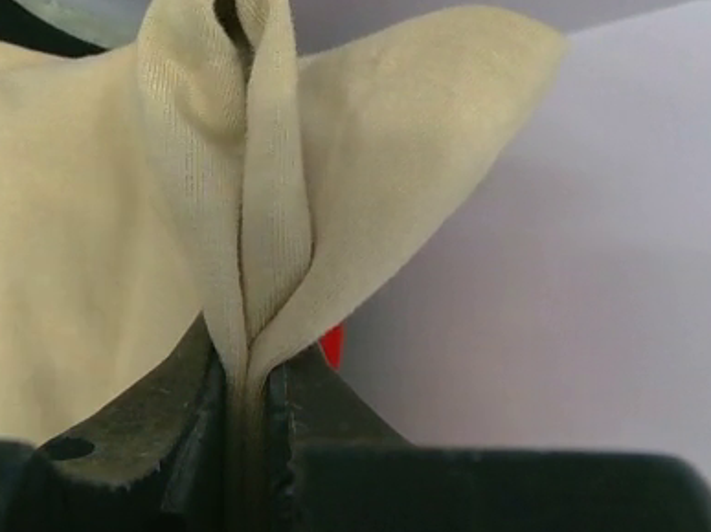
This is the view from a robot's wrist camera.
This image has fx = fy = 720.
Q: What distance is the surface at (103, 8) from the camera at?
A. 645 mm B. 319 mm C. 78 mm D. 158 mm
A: B
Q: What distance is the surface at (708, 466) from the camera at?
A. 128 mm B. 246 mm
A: B
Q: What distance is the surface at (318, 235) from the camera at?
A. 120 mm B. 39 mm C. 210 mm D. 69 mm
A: A
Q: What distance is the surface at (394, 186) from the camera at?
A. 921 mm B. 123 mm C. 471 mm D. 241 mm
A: B
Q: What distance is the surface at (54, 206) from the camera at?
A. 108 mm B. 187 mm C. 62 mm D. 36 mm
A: B
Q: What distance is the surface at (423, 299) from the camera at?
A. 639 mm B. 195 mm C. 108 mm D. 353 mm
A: D
